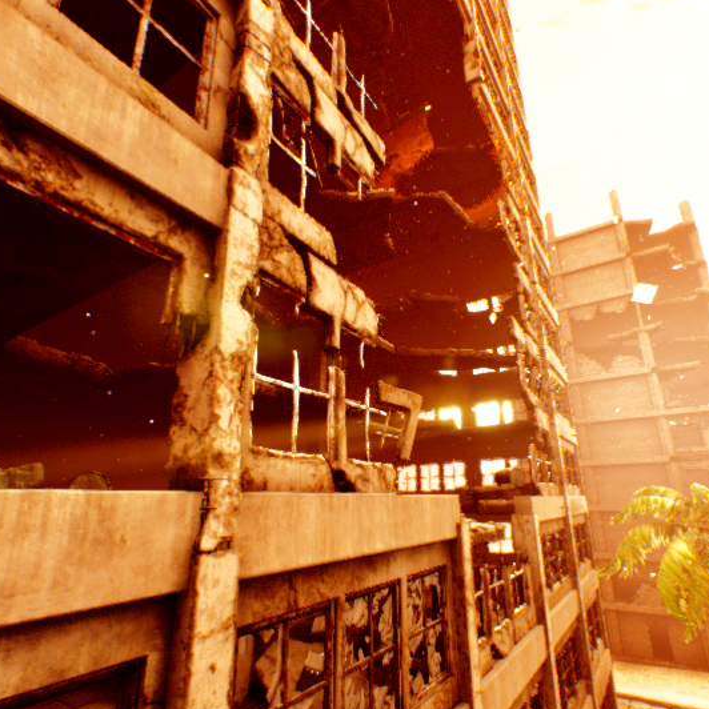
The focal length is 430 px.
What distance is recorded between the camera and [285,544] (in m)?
3.86

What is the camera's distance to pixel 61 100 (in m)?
3.06

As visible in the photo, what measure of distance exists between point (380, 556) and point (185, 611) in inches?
111

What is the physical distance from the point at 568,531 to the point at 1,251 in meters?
16.6

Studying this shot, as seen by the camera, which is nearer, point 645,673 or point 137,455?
point 137,455

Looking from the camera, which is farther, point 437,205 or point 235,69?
point 437,205

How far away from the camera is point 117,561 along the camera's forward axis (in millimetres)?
2703

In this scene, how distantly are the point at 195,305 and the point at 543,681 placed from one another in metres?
11.5

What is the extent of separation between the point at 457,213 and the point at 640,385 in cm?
2205

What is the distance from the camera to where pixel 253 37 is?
4.94 metres

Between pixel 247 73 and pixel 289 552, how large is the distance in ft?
16.0

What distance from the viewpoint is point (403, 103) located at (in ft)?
66.6

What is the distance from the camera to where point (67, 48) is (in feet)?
10.8

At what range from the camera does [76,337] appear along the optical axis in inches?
607

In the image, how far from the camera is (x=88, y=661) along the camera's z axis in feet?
8.41

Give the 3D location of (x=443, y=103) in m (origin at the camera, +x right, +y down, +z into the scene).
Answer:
(4.16, -11.64, 20.28)

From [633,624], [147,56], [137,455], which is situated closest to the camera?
[147,56]

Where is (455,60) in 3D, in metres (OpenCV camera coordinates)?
(4.26, -12.31, 18.38)

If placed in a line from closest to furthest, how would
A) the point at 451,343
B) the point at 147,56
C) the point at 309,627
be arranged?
the point at 147,56
the point at 309,627
the point at 451,343

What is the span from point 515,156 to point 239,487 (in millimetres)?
20723

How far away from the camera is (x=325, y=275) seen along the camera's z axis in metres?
5.51

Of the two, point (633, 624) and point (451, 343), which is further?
point (633, 624)

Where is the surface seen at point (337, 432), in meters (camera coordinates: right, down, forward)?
(-0.19, 0.94, 5.08)
